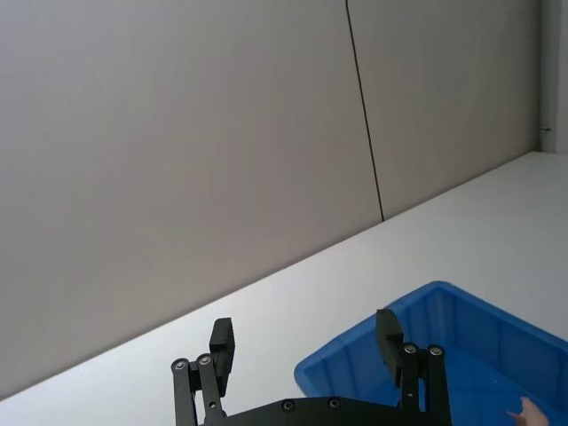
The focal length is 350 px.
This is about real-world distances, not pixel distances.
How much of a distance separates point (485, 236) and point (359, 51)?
0.343m

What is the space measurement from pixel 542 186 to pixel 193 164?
1.976 ft

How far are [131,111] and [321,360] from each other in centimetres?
35.9

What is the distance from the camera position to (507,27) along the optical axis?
64.5cm

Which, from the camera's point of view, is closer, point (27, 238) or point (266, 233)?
point (27, 238)

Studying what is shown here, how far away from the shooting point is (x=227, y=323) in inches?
6.89

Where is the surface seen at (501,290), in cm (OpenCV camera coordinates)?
(25.8, 9.9, 41.3)

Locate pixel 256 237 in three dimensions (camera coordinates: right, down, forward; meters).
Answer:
(-0.044, 0.046, 0.541)

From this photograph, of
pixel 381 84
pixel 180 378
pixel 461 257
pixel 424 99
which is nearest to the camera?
pixel 180 378

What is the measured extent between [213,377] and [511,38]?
790 mm

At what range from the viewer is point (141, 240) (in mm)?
464

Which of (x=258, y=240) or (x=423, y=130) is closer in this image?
(x=258, y=240)

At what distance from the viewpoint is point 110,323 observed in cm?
47.0

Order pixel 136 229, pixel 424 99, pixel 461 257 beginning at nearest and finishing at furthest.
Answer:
pixel 136 229
pixel 461 257
pixel 424 99

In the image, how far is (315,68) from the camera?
522 millimetres

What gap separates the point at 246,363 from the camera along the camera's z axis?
39.6 cm

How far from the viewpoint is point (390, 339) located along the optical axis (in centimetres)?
16.3

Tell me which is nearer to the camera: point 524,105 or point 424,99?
point 424,99

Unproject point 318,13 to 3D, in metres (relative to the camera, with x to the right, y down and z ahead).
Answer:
(0.047, -0.281, 0.504)

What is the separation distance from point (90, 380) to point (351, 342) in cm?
32.9

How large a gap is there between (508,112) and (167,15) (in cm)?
66.1

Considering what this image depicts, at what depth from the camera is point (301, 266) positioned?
55.1 centimetres

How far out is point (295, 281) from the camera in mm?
519
